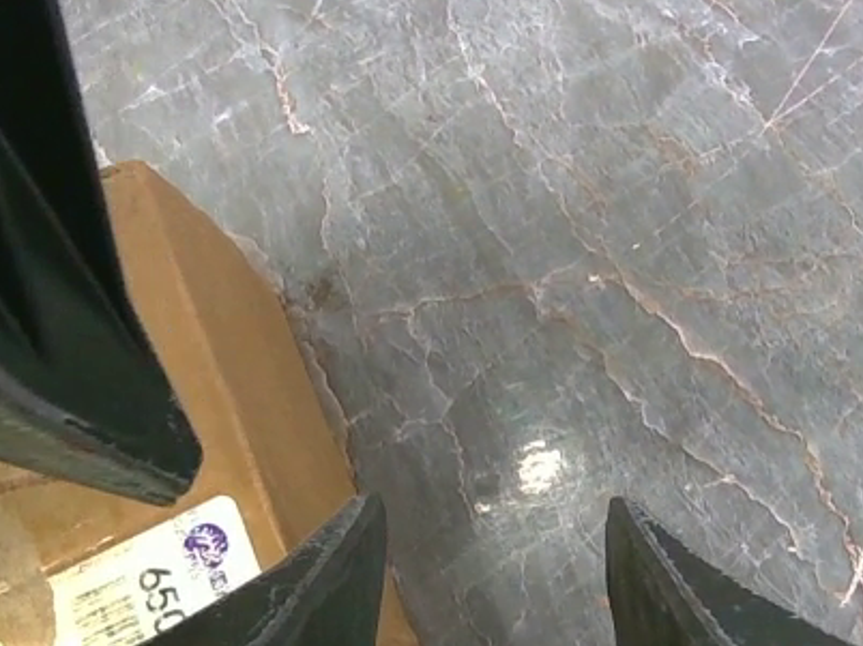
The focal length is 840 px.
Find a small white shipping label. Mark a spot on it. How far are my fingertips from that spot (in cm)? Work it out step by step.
Where the fingertips would meet: at (496, 520), depth ≈ 14.9 cm
Small white shipping label: at (136, 589), depth ≈ 14.5 cm
Ahead = object depth − fingertip depth = 14.5 − 14.9 = -0.4 cm
Right of the fingertips ≈ -6.3 cm
Down from the fingertips ≈ 1.2 cm
Distance = √(ahead² + right² + down²) = √((-0.4)² + (-6.3)² + 1.2²) = 6.4 cm
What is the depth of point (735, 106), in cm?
23.5
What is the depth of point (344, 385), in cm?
22.8
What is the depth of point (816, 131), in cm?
23.0
